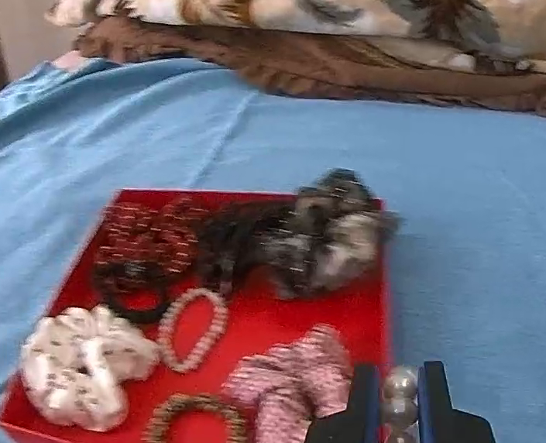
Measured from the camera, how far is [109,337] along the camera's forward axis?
0.938ft

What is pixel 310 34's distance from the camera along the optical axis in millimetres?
605

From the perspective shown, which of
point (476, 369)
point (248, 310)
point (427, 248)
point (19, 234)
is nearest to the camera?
point (476, 369)

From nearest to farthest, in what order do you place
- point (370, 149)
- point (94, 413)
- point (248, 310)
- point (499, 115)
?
point (94, 413)
point (248, 310)
point (370, 149)
point (499, 115)

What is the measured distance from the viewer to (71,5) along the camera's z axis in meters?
0.791

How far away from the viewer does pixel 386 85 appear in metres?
0.596

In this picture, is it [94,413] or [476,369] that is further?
[476,369]

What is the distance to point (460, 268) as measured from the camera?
35.8cm

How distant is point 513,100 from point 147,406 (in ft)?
1.852

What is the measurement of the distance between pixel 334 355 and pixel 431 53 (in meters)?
0.439

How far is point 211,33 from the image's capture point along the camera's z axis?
27.12 inches

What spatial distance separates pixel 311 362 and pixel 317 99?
0.426 metres

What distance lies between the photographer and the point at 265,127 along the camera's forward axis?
56.3 cm

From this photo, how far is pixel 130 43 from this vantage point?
28.54 inches

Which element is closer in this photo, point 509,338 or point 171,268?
point 509,338

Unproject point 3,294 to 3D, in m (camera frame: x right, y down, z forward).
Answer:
(-0.249, 0.058, 0.379)

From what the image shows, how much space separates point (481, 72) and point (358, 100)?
0.543 feet

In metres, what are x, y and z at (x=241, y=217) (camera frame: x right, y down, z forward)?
(-0.024, -0.003, 0.361)

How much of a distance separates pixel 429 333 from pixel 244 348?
12.9 centimetres

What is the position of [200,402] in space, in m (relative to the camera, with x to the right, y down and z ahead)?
(-0.049, 0.108, 0.277)

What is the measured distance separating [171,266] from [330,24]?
14.61 inches

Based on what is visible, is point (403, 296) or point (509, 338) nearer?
point (509, 338)

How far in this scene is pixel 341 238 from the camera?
0.316 meters
